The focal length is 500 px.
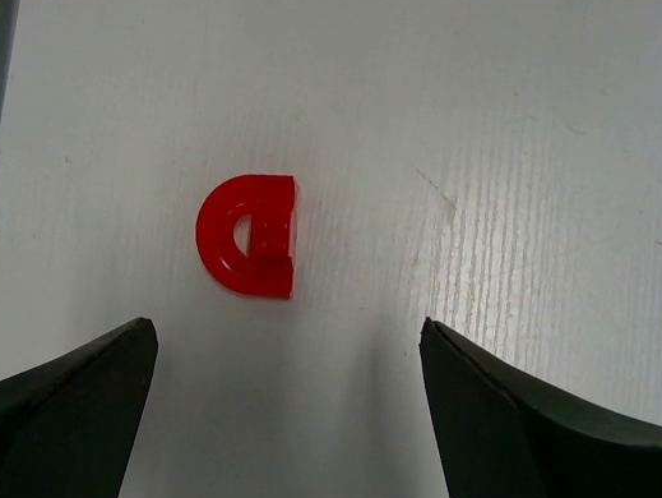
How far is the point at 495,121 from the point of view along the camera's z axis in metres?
0.214

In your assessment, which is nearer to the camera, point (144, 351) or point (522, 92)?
point (144, 351)

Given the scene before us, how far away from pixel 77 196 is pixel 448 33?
0.178 m

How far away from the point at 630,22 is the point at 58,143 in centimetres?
25.2

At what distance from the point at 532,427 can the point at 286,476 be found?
0.487 feet

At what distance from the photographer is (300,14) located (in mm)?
224

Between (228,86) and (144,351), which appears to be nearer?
(144,351)

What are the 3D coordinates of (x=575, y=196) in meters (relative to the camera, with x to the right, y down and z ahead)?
(0.099, -0.021, 0.208)

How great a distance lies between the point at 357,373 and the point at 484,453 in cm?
10.9

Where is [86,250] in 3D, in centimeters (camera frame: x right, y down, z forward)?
(-10.9, 0.1, 21.8)

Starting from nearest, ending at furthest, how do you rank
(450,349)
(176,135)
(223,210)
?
(450,349)
(223,210)
(176,135)

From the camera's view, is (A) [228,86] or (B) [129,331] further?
(A) [228,86]

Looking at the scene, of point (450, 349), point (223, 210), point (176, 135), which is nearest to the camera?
point (450, 349)

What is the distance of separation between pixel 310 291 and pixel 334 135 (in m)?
0.067

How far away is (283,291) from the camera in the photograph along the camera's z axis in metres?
0.203

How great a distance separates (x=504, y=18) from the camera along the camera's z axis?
0.718ft

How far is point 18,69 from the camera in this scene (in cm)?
22.9

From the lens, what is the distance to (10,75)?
9.02 inches

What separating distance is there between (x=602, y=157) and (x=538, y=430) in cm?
16.8

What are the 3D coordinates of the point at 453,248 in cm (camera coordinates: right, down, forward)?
(5.0, 0.0, 20.8)

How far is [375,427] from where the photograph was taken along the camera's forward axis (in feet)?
0.661

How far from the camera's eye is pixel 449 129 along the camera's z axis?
0.214 meters

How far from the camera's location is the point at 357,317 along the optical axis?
8.16 inches
